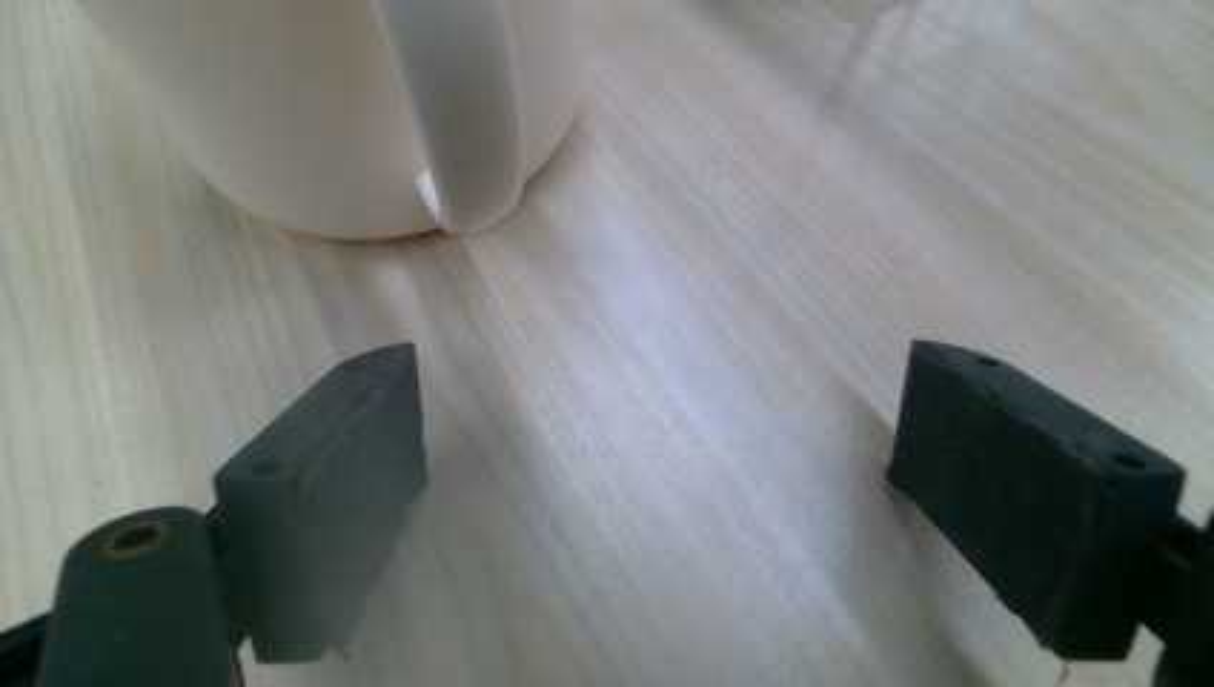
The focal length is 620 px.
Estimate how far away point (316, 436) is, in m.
0.065
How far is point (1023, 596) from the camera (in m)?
0.068
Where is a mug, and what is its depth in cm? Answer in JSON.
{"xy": [367, 115], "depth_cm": 9.6}
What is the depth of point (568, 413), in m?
0.108
